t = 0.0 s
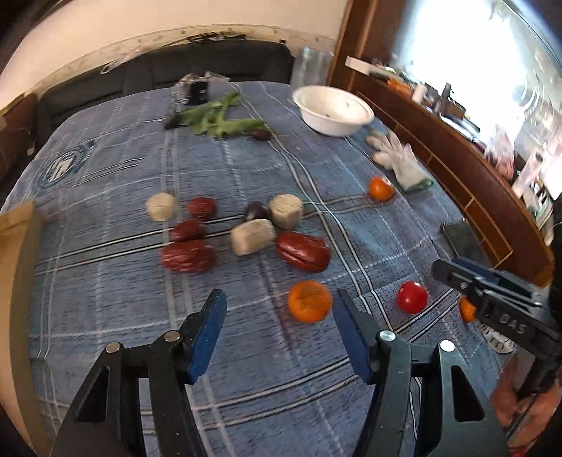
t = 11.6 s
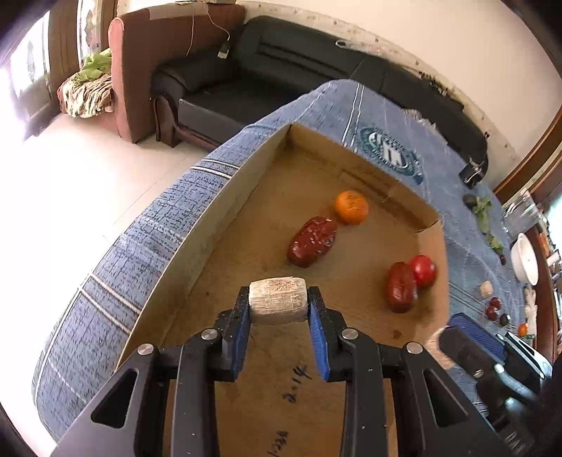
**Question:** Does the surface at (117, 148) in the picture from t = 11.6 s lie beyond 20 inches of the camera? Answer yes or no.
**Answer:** Yes

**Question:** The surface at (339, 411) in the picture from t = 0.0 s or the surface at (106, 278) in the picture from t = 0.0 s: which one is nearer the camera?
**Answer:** The surface at (339, 411) in the picture from t = 0.0 s

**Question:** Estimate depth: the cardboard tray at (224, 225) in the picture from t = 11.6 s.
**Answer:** About 6 inches

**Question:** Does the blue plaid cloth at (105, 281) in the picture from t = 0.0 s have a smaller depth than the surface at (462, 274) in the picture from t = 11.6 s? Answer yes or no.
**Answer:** Yes

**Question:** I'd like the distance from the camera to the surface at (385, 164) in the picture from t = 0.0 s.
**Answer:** About 12 inches

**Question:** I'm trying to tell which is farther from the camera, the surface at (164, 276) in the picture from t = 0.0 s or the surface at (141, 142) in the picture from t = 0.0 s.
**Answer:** The surface at (141, 142) in the picture from t = 0.0 s

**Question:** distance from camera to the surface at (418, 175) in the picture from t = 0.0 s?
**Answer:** About 11 inches

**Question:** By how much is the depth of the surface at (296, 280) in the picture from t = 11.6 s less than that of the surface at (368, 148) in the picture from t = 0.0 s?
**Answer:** 9 inches

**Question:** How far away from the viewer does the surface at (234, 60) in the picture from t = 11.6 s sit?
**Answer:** About 41 inches

